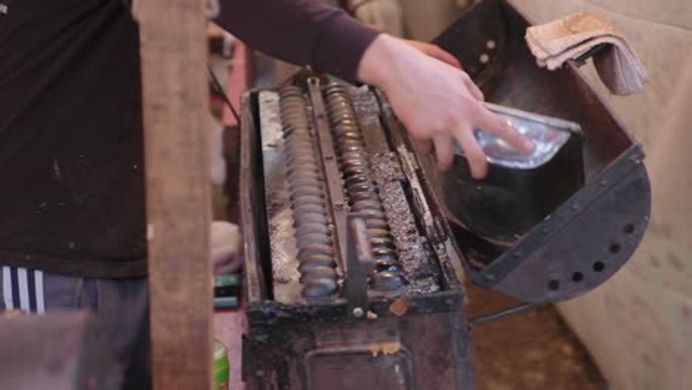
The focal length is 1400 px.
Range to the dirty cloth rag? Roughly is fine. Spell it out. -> One hundred fifty-one centimetres
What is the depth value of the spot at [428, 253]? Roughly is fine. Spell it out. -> One hundred forty-five centimetres
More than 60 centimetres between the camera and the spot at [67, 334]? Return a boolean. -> True
